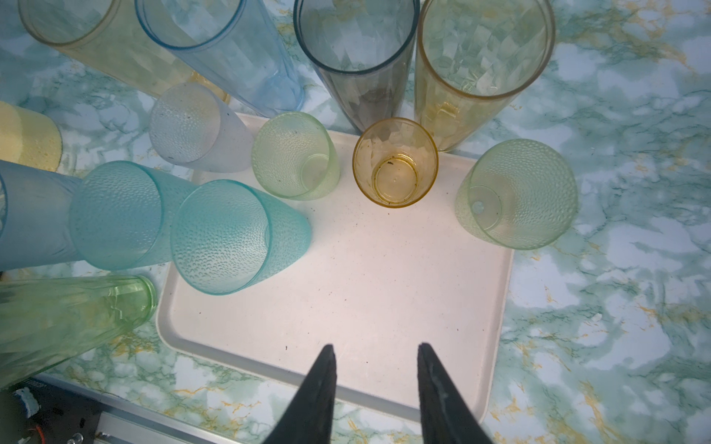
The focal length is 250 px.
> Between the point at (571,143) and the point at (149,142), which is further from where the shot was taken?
The point at (149,142) is more distant.
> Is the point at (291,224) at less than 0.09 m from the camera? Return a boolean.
false
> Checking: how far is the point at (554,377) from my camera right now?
Looks like 0.26 m.
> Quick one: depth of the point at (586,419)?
Roughly 0.26 m.
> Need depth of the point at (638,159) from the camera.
About 0.27 m.
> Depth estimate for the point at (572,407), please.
The depth is 0.26 m.
